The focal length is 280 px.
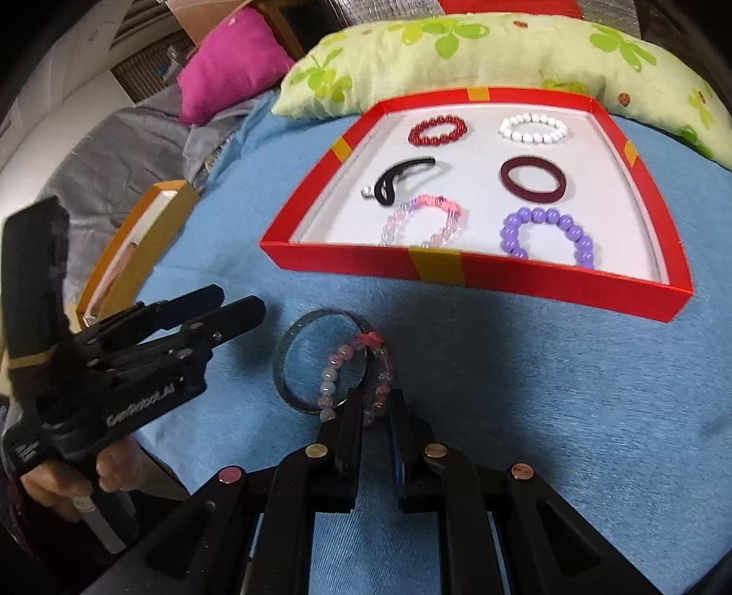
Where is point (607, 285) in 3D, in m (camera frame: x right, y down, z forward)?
(0.106, -0.017, 0.093)

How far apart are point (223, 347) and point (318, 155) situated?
260 millimetres

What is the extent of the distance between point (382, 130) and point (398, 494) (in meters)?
0.342

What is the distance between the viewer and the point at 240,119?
0.537 metres

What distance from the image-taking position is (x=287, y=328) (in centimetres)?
17.9

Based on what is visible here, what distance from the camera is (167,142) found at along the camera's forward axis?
50.9 centimetres

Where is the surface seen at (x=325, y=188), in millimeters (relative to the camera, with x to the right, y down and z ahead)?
(-41, -121, 232)

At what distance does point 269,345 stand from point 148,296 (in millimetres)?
323

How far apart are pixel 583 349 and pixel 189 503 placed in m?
0.162

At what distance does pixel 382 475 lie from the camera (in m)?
0.117

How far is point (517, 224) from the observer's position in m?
0.143

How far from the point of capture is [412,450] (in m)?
0.078

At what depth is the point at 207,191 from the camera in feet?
1.475

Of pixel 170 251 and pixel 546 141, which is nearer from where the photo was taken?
pixel 546 141

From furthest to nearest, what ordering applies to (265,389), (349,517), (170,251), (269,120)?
1. (269,120)
2. (170,251)
3. (265,389)
4. (349,517)

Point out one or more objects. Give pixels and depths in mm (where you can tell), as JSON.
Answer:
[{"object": "black hair clip", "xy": [387, 183], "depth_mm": 195}, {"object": "clear bangle", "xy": [293, 362]}, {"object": "red tray", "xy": [540, 277], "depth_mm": 111}, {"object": "pink bead bracelet", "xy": [332, 369]}, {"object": "orange box", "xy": [133, 247]}, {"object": "maroon bangle", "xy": [533, 180]}]

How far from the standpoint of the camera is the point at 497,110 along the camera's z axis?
22.0cm
